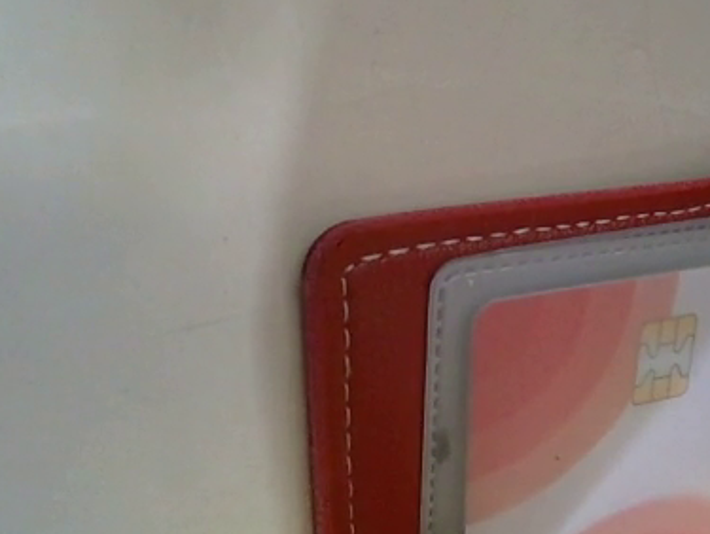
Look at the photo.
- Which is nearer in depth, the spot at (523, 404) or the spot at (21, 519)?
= spot at (21, 519)
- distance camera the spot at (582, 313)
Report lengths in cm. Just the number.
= 8.6
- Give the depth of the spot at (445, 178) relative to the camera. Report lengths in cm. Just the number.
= 7.5
